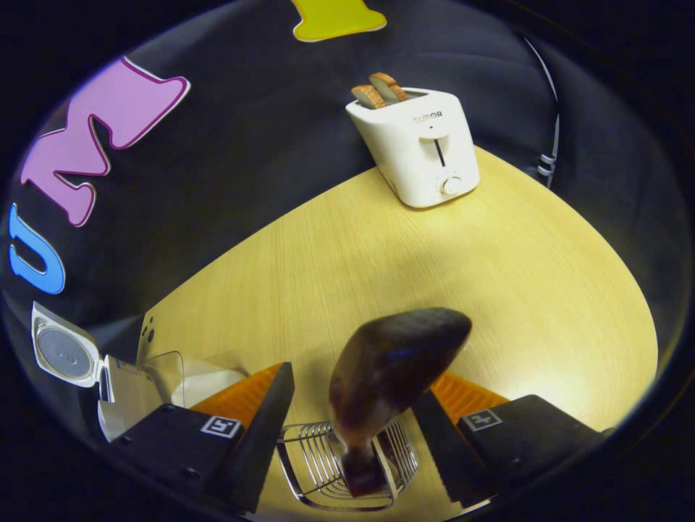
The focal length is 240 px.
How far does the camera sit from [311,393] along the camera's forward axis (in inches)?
8.88

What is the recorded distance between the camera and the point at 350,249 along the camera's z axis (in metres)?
0.336

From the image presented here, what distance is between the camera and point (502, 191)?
10.79 inches

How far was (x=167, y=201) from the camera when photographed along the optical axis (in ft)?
1.037

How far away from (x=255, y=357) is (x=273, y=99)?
17.16 inches

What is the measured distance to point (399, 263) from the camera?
285 mm

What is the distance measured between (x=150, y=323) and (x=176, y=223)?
19.06 inches

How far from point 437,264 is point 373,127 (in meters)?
0.196

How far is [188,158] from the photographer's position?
27.5cm

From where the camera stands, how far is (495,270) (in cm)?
22.1

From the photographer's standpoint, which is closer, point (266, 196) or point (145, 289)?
point (266, 196)

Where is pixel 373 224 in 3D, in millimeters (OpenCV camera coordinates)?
(39, -63, 346)

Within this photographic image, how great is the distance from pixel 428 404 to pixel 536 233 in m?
0.259

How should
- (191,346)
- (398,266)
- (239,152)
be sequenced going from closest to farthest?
(398,266)
(239,152)
(191,346)

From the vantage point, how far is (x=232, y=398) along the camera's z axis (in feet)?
0.280

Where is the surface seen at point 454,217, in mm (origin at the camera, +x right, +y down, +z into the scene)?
(145, -67, 288)

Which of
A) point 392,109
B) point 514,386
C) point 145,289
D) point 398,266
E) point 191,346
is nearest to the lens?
point 514,386

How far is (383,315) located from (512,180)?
0.305m

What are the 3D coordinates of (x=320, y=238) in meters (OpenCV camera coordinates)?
(-0.044, -0.041, 0.380)

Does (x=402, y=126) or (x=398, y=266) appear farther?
(x=398, y=266)

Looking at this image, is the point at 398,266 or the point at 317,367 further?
the point at 398,266

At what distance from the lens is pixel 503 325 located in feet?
0.604

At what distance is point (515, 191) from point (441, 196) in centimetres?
12.1
